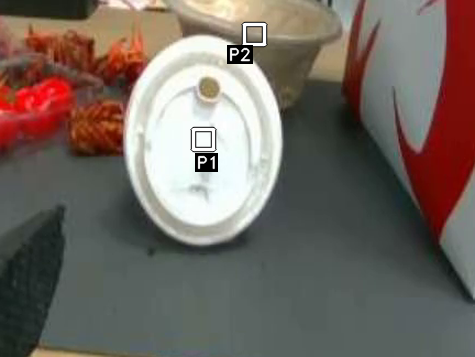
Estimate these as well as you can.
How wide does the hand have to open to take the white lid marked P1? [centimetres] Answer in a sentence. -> I'd estimate 9.1 centimetres.
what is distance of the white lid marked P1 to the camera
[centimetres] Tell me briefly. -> Roughly 30.1 centimetres from the viewpoint.
